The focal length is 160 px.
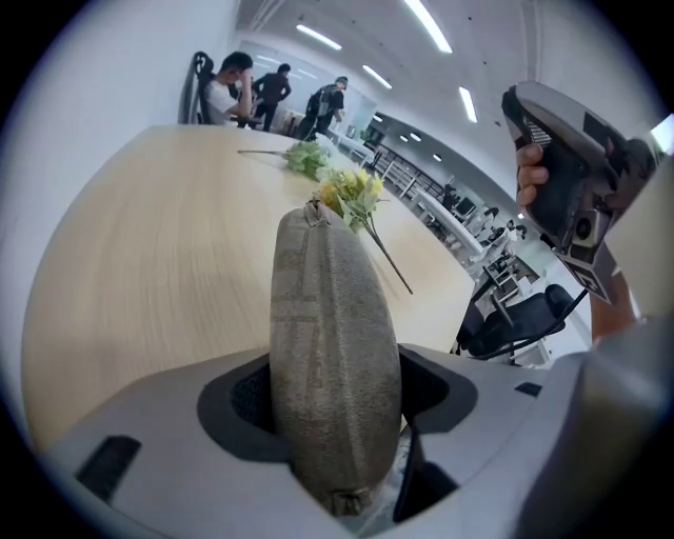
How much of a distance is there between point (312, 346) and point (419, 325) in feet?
0.705

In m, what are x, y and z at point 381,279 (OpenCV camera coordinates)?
(0.068, 0.022, 0.255)

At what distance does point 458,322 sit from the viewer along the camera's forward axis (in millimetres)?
283

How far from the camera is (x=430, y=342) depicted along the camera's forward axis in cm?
21.3

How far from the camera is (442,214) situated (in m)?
1.328

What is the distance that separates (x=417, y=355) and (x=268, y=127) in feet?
12.365

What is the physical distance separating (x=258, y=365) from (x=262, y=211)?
0.230 metres

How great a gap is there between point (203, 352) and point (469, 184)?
5.359m

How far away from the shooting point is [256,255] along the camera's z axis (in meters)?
0.180

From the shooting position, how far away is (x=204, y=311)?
0.117 meters

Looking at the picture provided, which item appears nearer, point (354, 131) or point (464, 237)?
point (464, 237)

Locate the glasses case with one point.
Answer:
(330, 304)

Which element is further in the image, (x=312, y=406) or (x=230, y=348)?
(x=230, y=348)

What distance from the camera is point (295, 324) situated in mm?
79

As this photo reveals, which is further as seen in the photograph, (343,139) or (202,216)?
(343,139)

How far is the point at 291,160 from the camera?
0.366 metres

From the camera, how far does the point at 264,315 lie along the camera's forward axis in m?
0.143

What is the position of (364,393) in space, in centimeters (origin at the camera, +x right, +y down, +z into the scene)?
(1.2, 6.0, 6.2)
